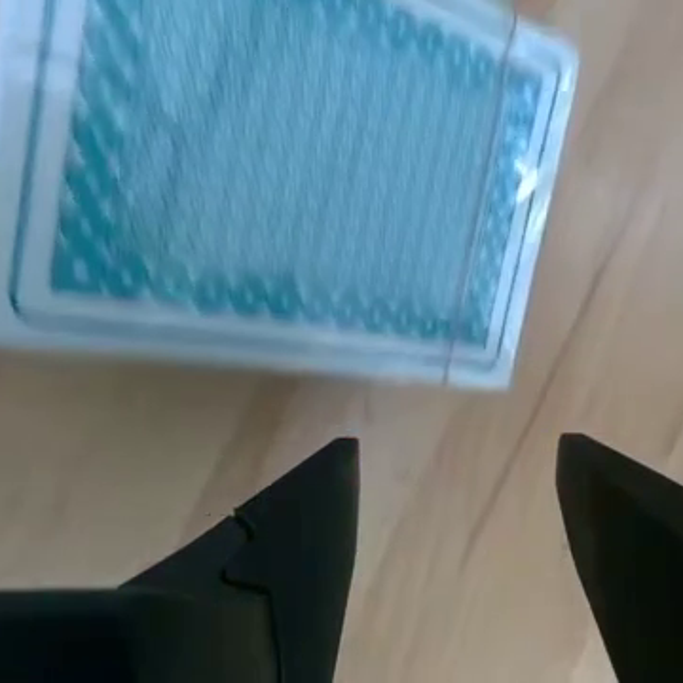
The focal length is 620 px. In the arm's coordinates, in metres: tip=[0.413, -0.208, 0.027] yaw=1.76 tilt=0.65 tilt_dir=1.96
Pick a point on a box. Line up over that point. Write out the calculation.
Box: pixel (283, 181)
Spot straight below the gripper: (379, 420)
Gap right in the picture: about -0.029 m
Gap up in the picture: about 0.046 m
Picture right, in the arm's axes = (cos(yaw), sin(yaw)) = (cos(1.76), sin(1.76)) = (-0.188, 0.982)
Picture up, in the arm's axes = (-sin(yaw), cos(yaw)) = (-0.982, -0.188)
Move = gap right * picture right + gap up * picture up = -0.029 * (-0.188, 0.982) + 0.046 * (-0.982, -0.188) = (-0.040, -0.037) m
New position = tip + move = (0.413, -0.208) + (-0.040, -0.037) = (0.373, -0.245) m
Length of the move = sqrt((-0.040)^2 + (-0.037)^2) = 0.054 m
Lined up to begin with (within 0.02 m)? 0.054 >= 0.02, so no
